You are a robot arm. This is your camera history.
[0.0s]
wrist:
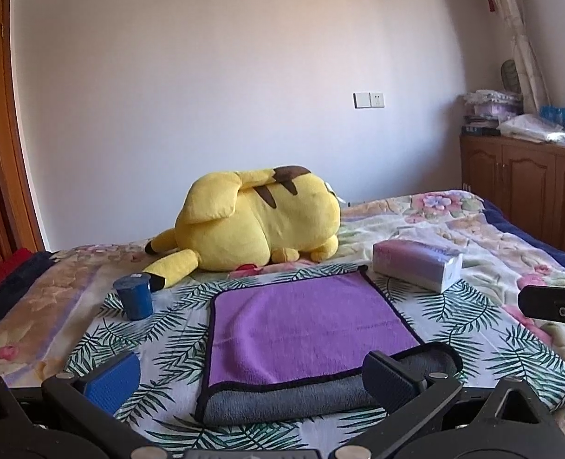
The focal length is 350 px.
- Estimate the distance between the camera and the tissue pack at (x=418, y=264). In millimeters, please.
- about 554 millimeters
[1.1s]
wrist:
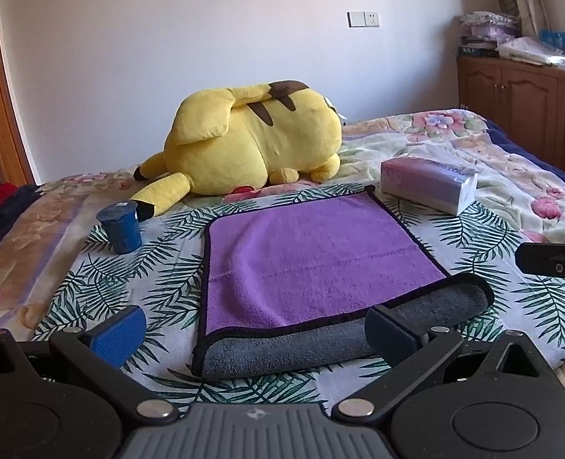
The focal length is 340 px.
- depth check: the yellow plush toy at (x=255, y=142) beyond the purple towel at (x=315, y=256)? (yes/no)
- yes
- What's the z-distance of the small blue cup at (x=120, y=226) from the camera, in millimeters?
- about 457 millimeters
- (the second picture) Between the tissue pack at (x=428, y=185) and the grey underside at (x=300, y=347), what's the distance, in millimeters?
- about 348 millimeters
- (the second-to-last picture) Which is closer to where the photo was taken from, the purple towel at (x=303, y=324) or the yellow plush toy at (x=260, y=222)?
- the purple towel
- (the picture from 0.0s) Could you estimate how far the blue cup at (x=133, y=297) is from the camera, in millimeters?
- about 516 millimeters
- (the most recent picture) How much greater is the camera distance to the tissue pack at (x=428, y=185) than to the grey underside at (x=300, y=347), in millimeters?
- about 216 millimeters
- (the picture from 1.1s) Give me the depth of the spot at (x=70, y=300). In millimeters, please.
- about 378 millimeters
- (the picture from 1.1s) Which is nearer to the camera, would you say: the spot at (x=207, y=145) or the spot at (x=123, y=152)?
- the spot at (x=207, y=145)
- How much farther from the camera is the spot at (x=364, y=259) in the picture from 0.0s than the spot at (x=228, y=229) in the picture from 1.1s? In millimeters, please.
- 240 millimeters
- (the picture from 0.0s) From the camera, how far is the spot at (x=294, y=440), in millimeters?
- about 276 millimeters
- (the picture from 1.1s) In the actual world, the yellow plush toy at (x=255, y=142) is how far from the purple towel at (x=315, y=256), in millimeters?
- about 335 millimeters
